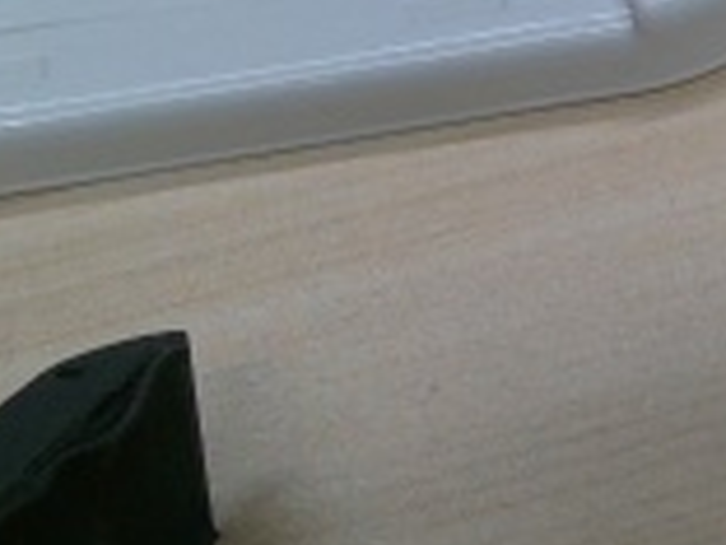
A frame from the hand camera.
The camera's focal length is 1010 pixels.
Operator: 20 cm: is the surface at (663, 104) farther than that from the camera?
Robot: nope
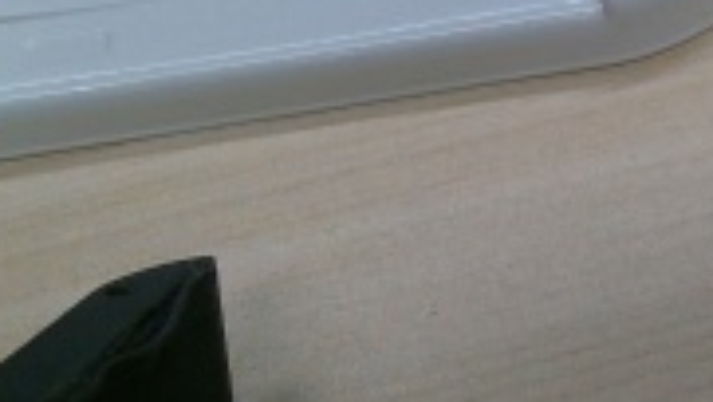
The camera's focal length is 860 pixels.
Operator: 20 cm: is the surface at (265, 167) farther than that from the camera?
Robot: nope
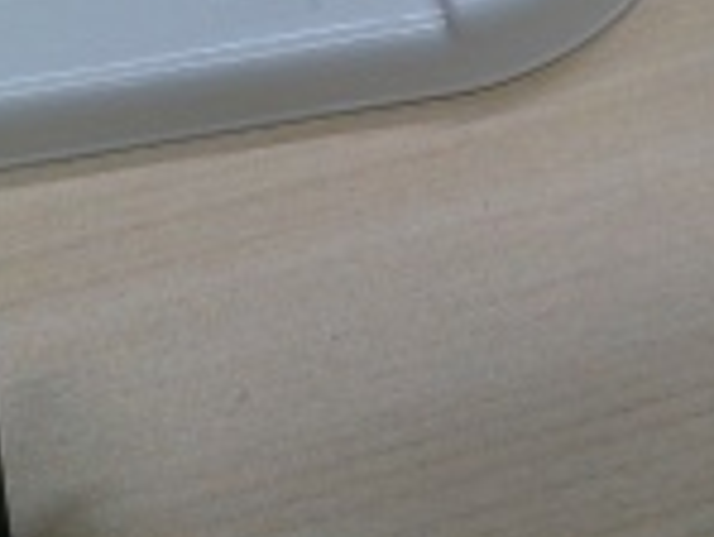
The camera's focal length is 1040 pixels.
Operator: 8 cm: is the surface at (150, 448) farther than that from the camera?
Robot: yep
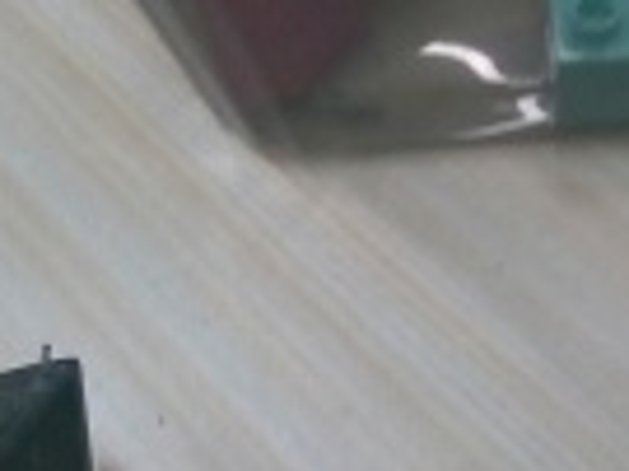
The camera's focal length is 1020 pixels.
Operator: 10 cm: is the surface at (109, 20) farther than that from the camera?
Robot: yep
